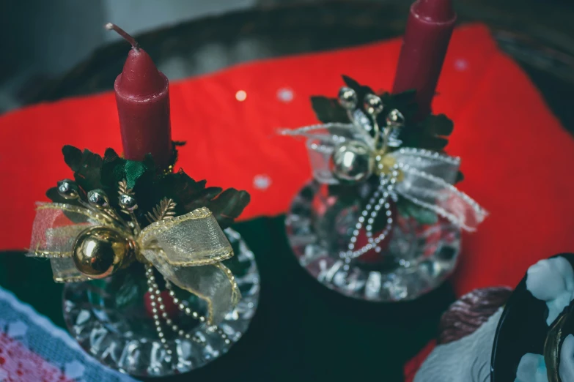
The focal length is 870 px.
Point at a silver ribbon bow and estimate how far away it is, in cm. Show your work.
Pixel: (391, 170)
Edges: (281, 130), (477, 224)
Apparent size = √((477 − 281)² + (224 − 130)²) = 217 px
Physical size ≈ 10.8 cm
Depth = focal length × physical size ÷ apparent size = 870 × 10.8 ÷ 217 = 43.3 cm
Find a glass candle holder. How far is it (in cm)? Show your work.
Pixel: (134, 326)
Edges: (70, 331), (256, 306)
Apparent size = √((256 − 70)² + (331 − 306)²) = 188 px
Physical size ≈ 9.1 cm
Depth = focal length × physical size ÷ apparent size = 870 × 9.1 ÷ 188 = 42.1 cm
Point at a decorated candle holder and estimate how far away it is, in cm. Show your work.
Pixel: (146, 264)
Edges: (63, 150), (226, 350)
Apparent size = √((226 − 63)² + (350 − 150)²) = 258 px
Physical size ≈ 11.6 cm
Depth = focal length × physical size ÷ apparent size = 870 × 11.6 ÷ 258 = 39.1 cm
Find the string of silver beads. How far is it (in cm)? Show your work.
Pixel: (372, 216)
Edges: (345, 270), (396, 165)
Apparent size = √((396 − 345)² + (270 − 165)²) = 117 px
Physical size ≈ 6.0 cm
Depth = focal length × physical size ÷ apparent size = 870 × 6.0 ÷ 117 = 44.6 cm
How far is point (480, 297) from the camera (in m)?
0.424
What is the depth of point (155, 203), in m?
0.377
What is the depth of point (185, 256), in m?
0.379
